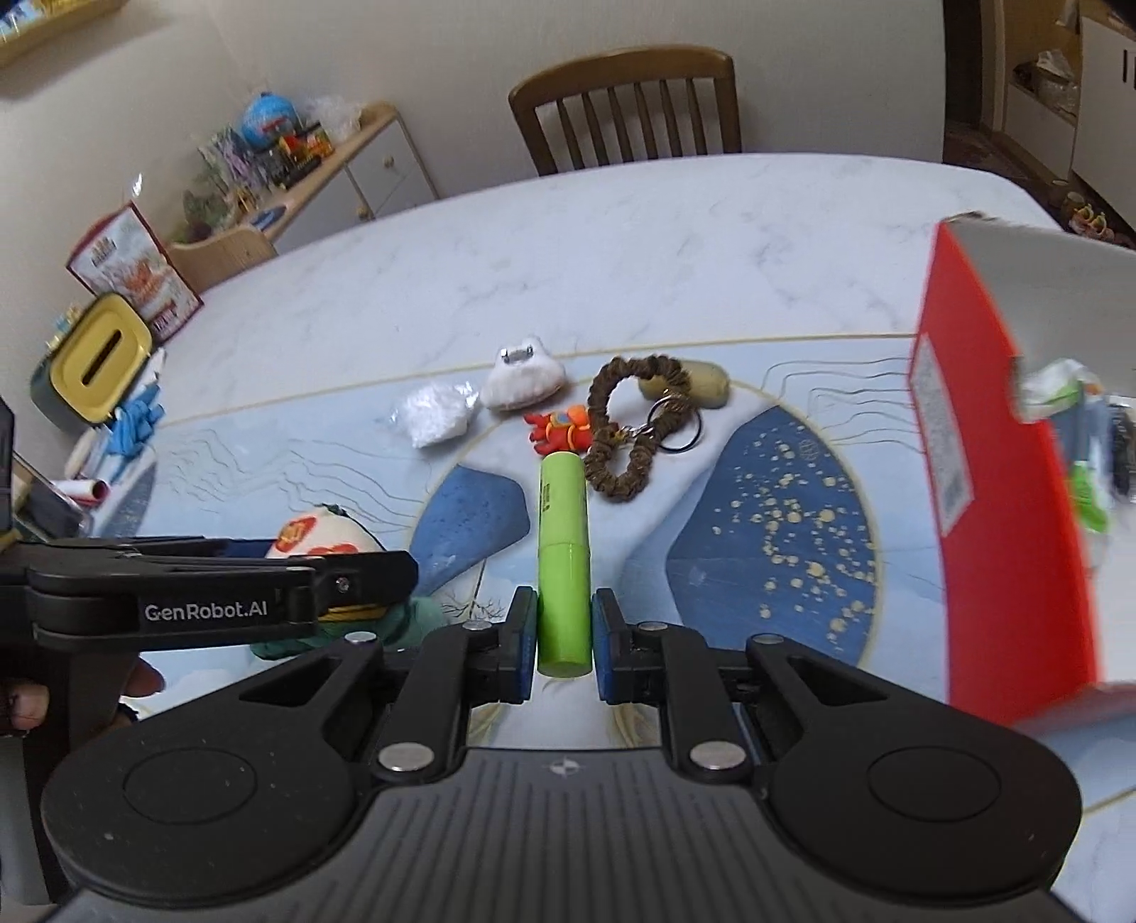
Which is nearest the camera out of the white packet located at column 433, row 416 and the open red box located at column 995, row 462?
the open red box

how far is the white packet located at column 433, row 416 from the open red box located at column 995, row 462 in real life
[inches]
11.5 in

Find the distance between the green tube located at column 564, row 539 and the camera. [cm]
15.4 cm

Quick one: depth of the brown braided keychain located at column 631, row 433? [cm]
29.2 cm

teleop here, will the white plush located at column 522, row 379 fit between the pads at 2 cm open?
no

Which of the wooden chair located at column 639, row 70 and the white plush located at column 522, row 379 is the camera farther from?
the wooden chair

